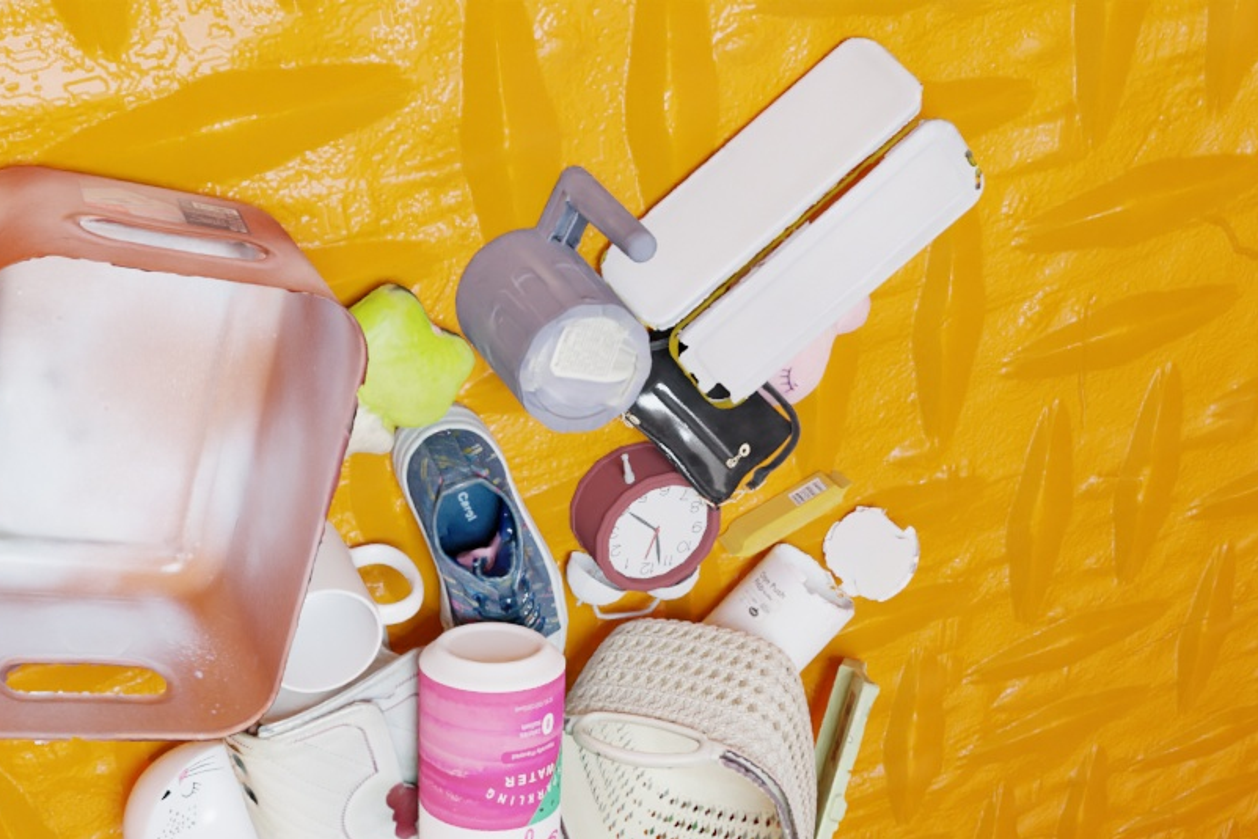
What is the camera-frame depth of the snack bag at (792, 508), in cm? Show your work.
Edges: (725, 549), (847, 479)
Actual size across the line of sight ≈ 10.0 cm
Size in pixels = √((847 − 725)² + (549 − 479)²) = 141 px
Focal length ≈ 1440 px
Depth = focal length × actual size ÷ size in pixels = 1440 × 10.0 ÷ 141 = 102.1 cm
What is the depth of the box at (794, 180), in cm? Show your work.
Edges: (642, 323), (920, 81)
Actual size across the line of sight ≈ 21.5 cm
Size in pixels = √((920 − 642)² + (323 − 81)²) = 369 px
Depth = focal length × actual size ÷ size in pixels = 1440 × 21.5 ÷ 369 = 83.9 cm
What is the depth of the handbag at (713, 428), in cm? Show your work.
Edges: (650, 333), (784, 461)
Actual size across the line of sight ≈ 11.5 cm
Size in pixels = √((784 − 650)² + (461 − 333)²) = 185 px
Depth = focal length × actual size ÷ size in pixels = 1440 × 11.5 ÷ 185 = 89.5 cm
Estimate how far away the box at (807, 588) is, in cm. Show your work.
Edges: (733, 629), (884, 509)
Actual size across the line of sight ≈ 13.7 cm
Size in pixels = √((884 − 733)² + (629 − 509)²) = 193 px
Depth = focal length × actual size ÷ size in pixels = 1440 × 13.7 ÷ 193 = 102.2 cm
